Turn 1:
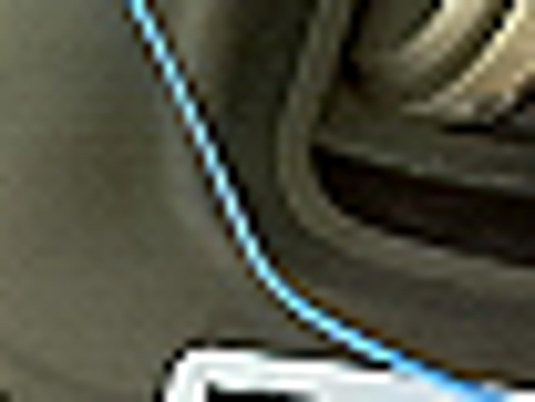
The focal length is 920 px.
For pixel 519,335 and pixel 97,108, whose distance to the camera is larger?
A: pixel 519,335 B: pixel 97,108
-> A
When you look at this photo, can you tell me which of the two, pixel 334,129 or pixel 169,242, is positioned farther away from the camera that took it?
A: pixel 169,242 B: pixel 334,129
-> B
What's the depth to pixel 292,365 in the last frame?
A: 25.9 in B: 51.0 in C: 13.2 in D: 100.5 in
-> C
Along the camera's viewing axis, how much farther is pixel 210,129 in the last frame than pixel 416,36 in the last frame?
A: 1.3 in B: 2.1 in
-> B
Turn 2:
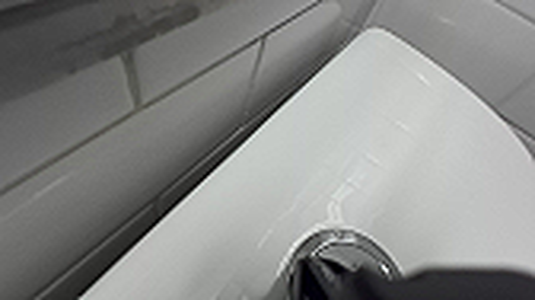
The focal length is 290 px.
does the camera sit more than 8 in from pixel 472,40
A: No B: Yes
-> B
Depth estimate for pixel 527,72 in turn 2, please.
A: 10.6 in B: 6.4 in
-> A
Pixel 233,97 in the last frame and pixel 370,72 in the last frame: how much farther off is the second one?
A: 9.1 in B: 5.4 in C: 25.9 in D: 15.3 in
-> B
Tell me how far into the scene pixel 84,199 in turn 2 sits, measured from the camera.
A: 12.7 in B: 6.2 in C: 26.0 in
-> B
